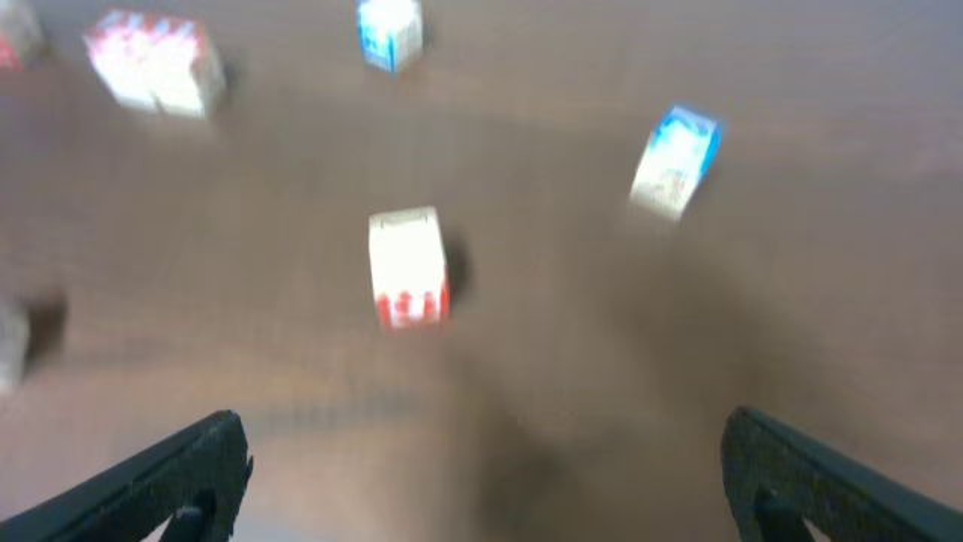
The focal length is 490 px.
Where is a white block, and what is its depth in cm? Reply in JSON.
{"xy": [396, 36], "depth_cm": 30.7}
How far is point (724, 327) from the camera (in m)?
0.224
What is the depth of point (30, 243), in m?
0.244
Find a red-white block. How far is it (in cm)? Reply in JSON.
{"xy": [24, 36], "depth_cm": 32.4}
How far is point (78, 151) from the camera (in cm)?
27.9
